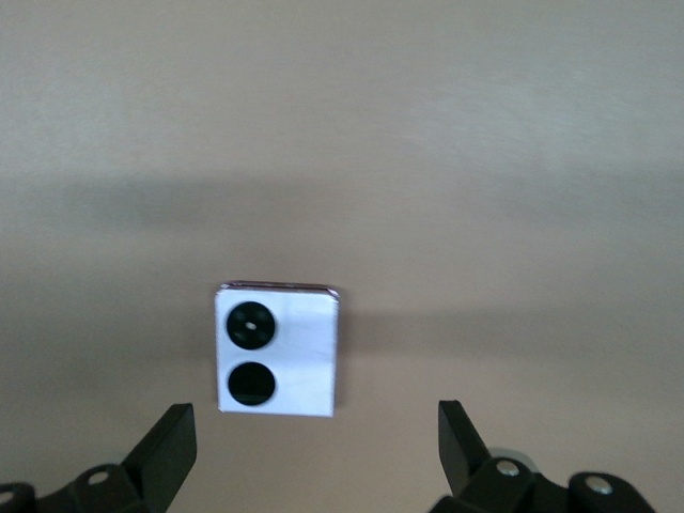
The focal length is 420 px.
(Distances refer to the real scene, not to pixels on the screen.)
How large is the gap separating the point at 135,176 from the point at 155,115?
3.9 cm

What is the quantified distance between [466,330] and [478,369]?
2.9cm

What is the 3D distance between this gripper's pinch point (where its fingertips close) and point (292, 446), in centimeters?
14.4

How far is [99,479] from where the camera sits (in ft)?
0.33

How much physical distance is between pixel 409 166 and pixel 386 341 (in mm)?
111

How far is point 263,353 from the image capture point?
10.00 inches

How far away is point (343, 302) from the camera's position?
263 mm

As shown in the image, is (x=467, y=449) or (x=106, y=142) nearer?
(x=467, y=449)

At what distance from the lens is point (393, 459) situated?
287mm

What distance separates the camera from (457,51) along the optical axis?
9.08 inches

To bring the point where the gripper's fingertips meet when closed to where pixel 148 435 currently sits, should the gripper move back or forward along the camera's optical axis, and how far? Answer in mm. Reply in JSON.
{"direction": "back", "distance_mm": 40}

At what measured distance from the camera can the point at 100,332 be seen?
0.27 metres

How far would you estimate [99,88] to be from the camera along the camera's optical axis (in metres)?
0.24

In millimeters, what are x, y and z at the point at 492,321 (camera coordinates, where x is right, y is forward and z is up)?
(94, 264, -40)

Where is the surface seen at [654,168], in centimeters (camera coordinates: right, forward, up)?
(18.3, 24.1, 5.3)

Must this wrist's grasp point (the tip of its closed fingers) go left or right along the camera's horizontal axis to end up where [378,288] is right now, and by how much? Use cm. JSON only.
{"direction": "right", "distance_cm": 3.2}

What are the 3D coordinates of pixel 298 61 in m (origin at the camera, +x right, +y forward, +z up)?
(-0.026, 0.234, 0.112)

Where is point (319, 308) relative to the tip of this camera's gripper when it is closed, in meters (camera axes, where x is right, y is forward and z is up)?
(-0.005, 0.085, 0.030)

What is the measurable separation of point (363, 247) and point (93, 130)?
17.6cm

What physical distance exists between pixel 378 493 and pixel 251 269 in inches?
7.22

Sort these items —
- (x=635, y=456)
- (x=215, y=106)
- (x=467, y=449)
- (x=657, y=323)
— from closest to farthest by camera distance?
1. (x=467, y=449)
2. (x=215, y=106)
3. (x=657, y=323)
4. (x=635, y=456)

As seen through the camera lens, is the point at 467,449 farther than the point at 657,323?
No

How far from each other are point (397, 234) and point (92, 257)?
193mm

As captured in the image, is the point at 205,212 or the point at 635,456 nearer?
the point at 205,212

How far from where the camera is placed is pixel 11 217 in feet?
0.84

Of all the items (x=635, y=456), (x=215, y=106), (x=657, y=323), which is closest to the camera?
(x=215, y=106)

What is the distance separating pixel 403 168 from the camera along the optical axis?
0.24 meters
